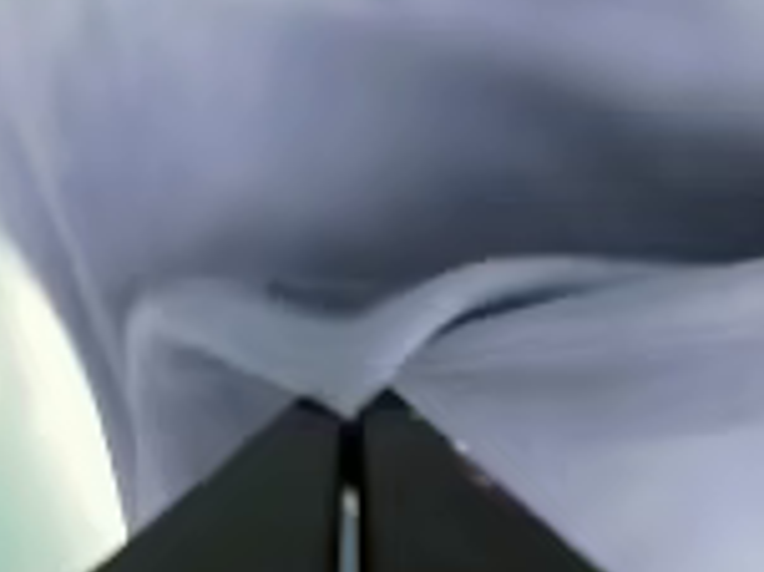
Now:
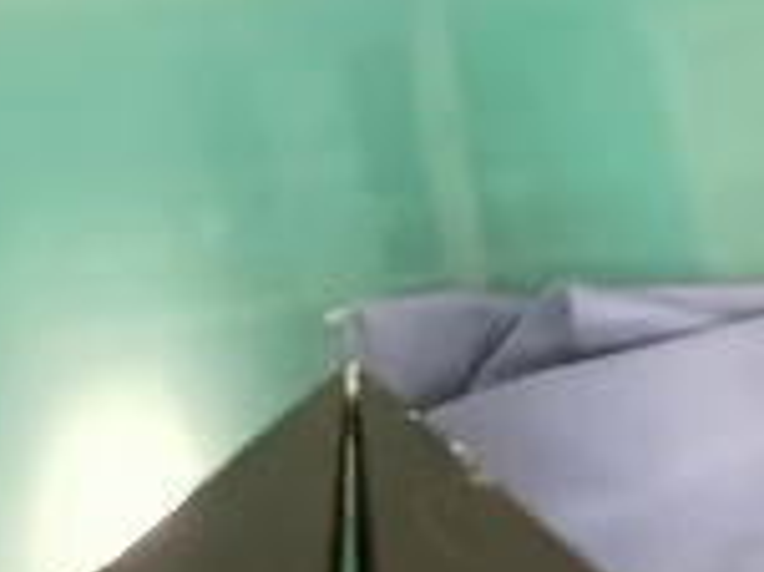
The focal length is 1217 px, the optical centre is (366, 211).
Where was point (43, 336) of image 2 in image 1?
out of view
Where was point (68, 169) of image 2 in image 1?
out of view
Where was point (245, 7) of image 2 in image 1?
out of view
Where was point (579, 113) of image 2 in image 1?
out of view
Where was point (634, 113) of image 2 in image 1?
out of view
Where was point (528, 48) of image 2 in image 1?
out of view
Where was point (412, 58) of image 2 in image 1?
out of view
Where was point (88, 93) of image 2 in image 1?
out of view
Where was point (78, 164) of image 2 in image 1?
out of view
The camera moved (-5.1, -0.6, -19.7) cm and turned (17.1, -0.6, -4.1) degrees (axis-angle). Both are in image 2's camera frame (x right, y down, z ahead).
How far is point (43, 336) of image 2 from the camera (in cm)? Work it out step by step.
Same point in image 1: out of view, so can't triangulate
Depth ≈ 44.5 cm
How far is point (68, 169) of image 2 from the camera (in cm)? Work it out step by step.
Same point in image 1: out of view, so can't triangulate
Depth ≈ 46.2 cm
